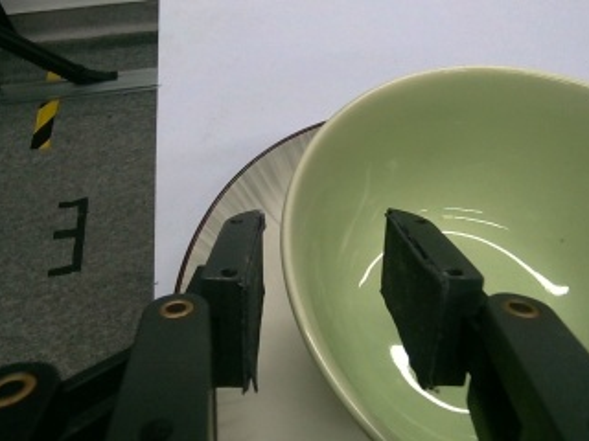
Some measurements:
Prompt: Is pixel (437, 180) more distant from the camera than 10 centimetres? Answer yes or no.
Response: Yes.

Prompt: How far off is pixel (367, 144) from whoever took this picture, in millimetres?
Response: Estimated at 130 millimetres.

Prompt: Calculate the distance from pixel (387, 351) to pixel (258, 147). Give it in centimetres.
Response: I'd say 11.6 centimetres.

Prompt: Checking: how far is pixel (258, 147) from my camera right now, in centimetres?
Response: 20.3 centimetres.

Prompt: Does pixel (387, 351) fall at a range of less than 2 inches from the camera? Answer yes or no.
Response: No.

